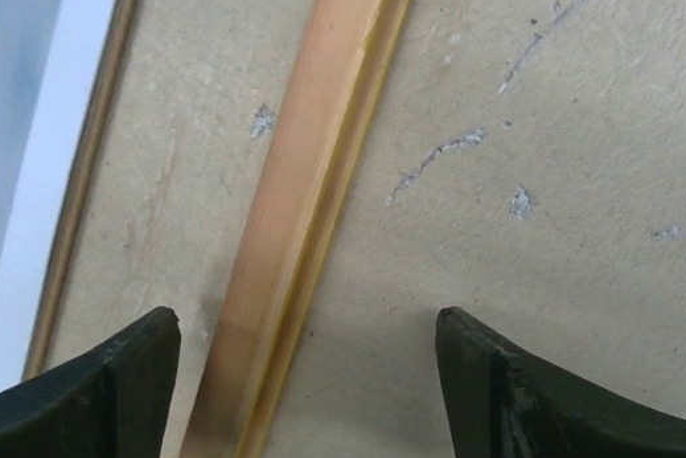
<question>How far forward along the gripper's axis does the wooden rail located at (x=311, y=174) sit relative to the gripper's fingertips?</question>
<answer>~23 mm.</answer>
